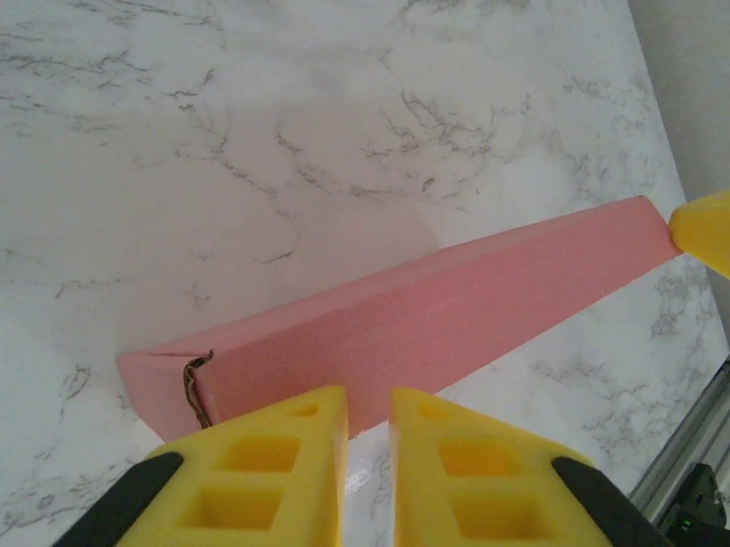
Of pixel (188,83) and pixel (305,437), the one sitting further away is pixel (188,83).
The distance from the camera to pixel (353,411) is 10.0 cm.
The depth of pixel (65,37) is 19.2 cm.
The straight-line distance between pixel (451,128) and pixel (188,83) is 18.2 cm.
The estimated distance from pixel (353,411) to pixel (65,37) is 20.6 cm.
